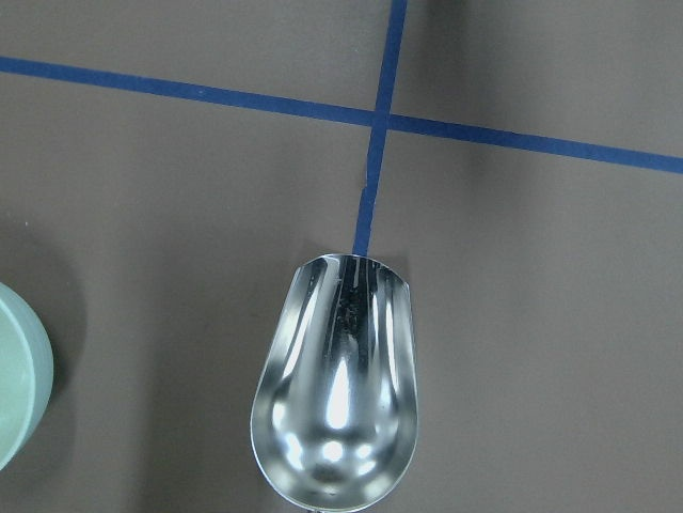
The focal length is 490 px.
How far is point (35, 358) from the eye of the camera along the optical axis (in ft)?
0.909

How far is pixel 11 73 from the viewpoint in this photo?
323 millimetres

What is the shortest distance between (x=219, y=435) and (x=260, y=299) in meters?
0.094

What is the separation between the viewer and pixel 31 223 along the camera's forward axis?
32.5 cm

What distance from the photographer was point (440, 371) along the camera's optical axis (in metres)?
0.325

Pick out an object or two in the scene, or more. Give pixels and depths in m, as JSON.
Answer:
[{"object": "metal scoop", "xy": [333, 395], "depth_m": 0.295}]

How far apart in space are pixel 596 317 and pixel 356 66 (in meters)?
0.227

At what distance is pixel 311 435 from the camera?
0.295 m

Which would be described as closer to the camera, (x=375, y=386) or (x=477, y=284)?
(x=375, y=386)

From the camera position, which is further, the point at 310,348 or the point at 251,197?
the point at 251,197

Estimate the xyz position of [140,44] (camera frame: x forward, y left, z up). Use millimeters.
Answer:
(322, 132, 137)

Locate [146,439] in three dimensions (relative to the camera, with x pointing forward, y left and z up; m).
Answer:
(0.327, 0.130, -0.123)

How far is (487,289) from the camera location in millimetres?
324

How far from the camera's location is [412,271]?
32.4 centimetres

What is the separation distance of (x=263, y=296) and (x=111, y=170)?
0.424 ft

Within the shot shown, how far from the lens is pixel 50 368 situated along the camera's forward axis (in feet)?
0.977

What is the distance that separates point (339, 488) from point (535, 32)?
0.311m
